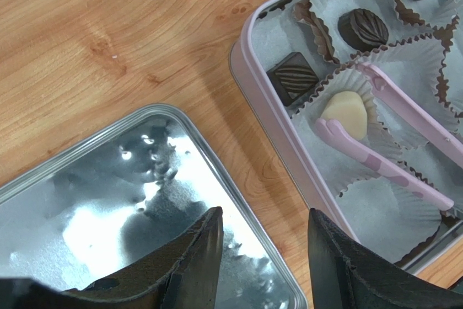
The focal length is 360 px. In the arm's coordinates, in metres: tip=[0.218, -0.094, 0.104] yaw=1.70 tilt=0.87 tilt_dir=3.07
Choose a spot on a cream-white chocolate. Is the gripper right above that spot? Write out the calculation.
Cream-white chocolate: at (345, 113)
Where the gripper would land: (233, 197)
Offset right in the picture ≈ 0.070 m
Offset up in the picture ≈ 0.055 m
Picture right, in the arm's axes = (cos(yaw), sin(yaw)) = (cos(1.70), sin(1.70)) = (-0.129, 0.992)
Picture up, in the arm's axes = (-sin(yaw), cos(yaw)) = (-0.992, -0.129)
Move = offset right × picture right + offset up × picture up = 0.070 × (-0.129, 0.992) + 0.055 × (-0.992, -0.129) = (-0.064, 0.062) m
Goal = tip + move = (0.218, -0.094) + (-0.064, 0.062) = (0.154, -0.032) m
Distance to move = √((-0.064)² + 0.062²) = 0.089 m
Lined up (within 0.02 m)? 0.089 ≥ 0.02, so no
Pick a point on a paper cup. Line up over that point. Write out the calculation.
Paper cup: at (373, 136)
Where the gripper would land: (233, 197)
Offset right in the picture ≈ 0.090 m
Offset up in the picture ≈ 0.042 m
Picture right, in the arm's axes = (cos(yaw), sin(yaw)) = (cos(1.70), sin(1.70)) = (-0.129, 0.992)
Picture up, in the arm's axes = (-sin(yaw), cos(yaw)) = (-0.992, -0.129)
Move = offset right × picture right + offset up × picture up = 0.090 × (-0.129, 0.992) + 0.042 × (-0.992, -0.129) = (-0.053, 0.084) m
Goal = tip + move = (0.218, -0.094) + (-0.053, 0.084) = (0.165, -0.010) m
Distance to move = √((-0.053)² + 0.084²) = 0.099 m
Lined up before moving (within 0.02 m)? 0.099 ≥ 0.02, so no
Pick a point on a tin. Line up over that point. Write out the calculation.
Tin: at (247, 62)
Where the gripper would land: (233, 197)
Offset right in the picture ≈ 0.002 m
Offset up in the picture ≈ 0.079 m
Picture right, in the arm's axes = (cos(yaw), sin(yaw)) = (cos(1.70), sin(1.70)) = (-0.129, 0.992)
Picture up, in the arm's axes = (-sin(yaw), cos(yaw)) = (-0.992, -0.129)
Move = offset right × picture right + offset up × picture up = 0.002 × (-0.129, 0.992) + 0.079 × (-0.992, -0.129) = (-0.079, -0.008) m
Goal = tip + move = (0.218, -0.094) + (-0.079, -0.008) = (0.139, -0.102) m
Distance to move = √((-0.079)² + (-0.008)²) = 0.079 m
Lined up before moving (within 0.02 m)? 0.079 ≥ 0.02, so no
